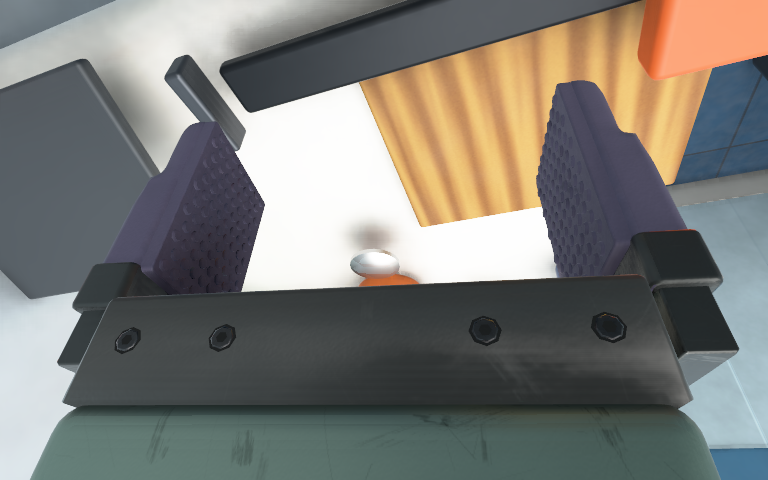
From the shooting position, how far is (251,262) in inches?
18.91

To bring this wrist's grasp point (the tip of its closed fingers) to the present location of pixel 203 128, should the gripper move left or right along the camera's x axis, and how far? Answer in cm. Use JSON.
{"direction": "left", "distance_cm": 5.3}

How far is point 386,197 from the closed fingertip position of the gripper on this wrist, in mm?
251

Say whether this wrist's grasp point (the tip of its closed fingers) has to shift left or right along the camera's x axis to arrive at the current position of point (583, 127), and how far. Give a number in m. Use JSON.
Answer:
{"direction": "right", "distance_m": 0.046}

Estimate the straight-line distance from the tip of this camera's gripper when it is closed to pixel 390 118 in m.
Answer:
0.18

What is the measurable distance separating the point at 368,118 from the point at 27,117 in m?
0.21

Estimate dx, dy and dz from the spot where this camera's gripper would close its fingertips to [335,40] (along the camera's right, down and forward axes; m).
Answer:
(-0.027, -0.082, 0.096)

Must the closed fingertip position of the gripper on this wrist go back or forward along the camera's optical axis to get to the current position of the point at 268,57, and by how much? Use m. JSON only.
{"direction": "forward", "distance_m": 0.106}

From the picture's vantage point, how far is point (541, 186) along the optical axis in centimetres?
12.6

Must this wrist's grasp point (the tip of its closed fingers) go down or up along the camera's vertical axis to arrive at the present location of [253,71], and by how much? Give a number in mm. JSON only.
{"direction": "up", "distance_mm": 72}

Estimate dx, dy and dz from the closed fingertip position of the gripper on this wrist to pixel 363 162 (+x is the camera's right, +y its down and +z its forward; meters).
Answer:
(-0.018, -0.038, 0.216)

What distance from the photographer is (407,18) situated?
0.700 ft

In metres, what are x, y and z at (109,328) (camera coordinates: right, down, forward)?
(-0.049, 0.016, 0.073)

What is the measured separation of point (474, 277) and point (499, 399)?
445 millimetres

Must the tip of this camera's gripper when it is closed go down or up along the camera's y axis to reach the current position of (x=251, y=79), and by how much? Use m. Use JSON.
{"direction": "up", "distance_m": 0.069}

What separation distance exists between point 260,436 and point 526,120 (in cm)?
29.0

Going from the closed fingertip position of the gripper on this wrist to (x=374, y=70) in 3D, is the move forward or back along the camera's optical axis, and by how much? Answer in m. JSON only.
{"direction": "forward", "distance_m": 0.109}

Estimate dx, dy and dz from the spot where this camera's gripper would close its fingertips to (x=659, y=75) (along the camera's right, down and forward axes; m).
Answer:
(0.134, -0.053, 0.071)

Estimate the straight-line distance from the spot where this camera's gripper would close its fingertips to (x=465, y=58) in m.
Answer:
0.17

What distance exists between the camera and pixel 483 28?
0.22 meters
